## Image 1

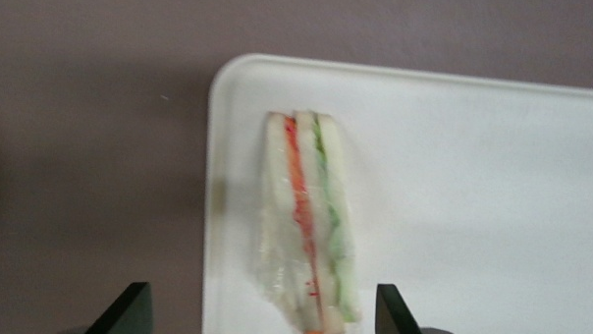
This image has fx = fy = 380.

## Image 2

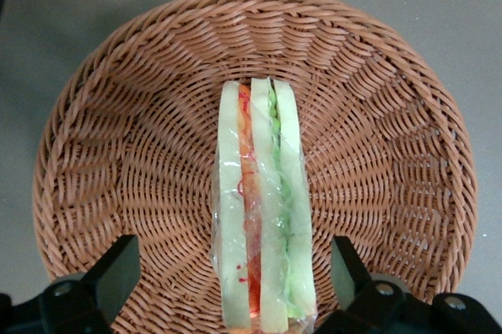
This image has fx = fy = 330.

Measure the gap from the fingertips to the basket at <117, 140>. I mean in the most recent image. 13.9 centimetres
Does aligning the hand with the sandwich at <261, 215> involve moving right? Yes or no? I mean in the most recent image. yes
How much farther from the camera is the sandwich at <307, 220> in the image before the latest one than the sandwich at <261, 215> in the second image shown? 5.8 centimetres
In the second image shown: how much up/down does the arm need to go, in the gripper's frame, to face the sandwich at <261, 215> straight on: 0.7 centimetres up
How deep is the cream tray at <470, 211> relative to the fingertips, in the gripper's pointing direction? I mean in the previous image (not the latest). 13.9 centimetres
